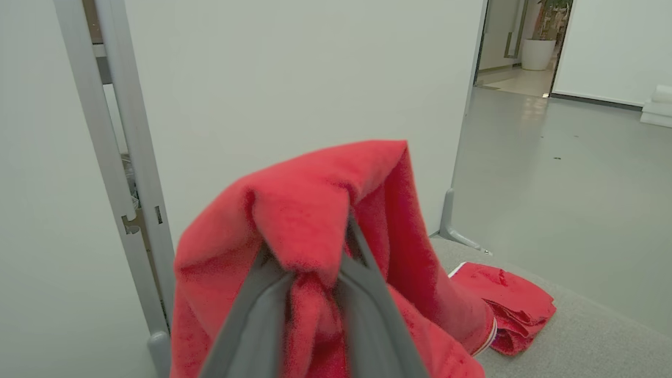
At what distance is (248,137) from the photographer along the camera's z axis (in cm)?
66.8

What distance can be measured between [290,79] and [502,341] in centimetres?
56.0

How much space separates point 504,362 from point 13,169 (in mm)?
719

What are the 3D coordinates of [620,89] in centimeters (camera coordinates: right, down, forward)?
(249.0, -87.1, 332.4)

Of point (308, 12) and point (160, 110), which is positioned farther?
point (308, 12)

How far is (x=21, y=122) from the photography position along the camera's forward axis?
1.402 feet

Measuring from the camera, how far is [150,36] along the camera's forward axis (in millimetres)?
504

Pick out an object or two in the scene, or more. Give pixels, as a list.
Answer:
- red garment (310, 208)

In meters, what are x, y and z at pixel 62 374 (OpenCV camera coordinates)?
(-0.475, 0.325, 0.564)

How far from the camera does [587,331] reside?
1.890 ft

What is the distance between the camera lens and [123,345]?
0.626m

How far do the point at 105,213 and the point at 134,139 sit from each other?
12.9 cm

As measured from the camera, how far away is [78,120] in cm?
47.3

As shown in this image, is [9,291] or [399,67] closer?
[9,291]

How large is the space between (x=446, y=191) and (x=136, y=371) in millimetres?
999

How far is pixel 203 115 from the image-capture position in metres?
0.595

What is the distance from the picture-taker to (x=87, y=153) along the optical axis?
19.41 inches

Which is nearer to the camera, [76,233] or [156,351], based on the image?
[76,233]
